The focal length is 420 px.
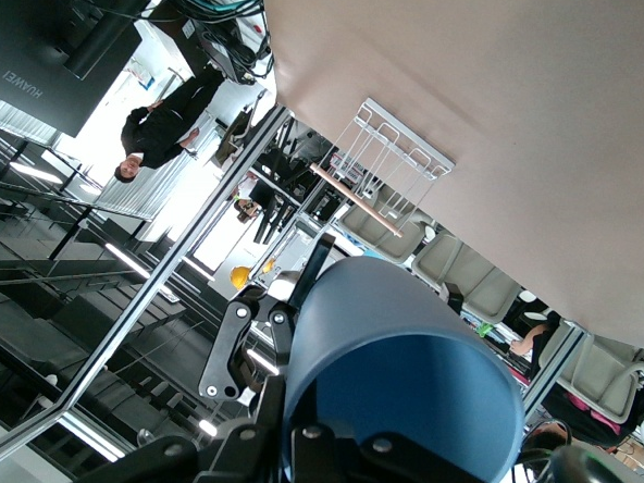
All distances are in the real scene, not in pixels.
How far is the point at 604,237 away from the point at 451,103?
36.2 cm

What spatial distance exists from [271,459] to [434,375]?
9.7 centimetres

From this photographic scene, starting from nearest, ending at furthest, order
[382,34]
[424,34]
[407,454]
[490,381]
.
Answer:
[407,454], [490,381], [424,34], [382,34]

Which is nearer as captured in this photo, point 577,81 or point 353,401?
point 353,401

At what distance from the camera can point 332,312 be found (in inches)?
6.23

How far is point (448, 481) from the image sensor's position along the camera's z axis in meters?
0.094

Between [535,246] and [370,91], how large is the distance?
1.755ft

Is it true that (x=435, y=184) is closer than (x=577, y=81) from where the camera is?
No

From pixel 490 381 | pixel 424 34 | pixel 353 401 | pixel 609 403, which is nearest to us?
pixel 490 381

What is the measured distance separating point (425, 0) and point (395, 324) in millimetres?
511

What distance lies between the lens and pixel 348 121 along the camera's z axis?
1.100 meters

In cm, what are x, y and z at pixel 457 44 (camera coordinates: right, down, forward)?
(17.6, -25.7, 54.6)

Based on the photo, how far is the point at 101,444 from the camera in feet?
4.110

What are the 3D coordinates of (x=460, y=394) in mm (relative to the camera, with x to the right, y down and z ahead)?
(57, 63, 172)

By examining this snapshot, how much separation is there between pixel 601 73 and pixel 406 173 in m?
0.625

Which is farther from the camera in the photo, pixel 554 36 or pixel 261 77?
pixel 261 77

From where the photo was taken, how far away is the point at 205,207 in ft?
4.318

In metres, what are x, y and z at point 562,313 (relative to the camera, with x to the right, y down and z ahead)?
(0.784, 0.235, 1.365)

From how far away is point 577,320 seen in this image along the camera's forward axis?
132.1 centimetres

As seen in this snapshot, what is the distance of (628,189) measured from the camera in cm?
57.7

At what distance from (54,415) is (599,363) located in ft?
7.285

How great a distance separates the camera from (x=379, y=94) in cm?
83.4

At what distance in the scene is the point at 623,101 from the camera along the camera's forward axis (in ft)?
1.473
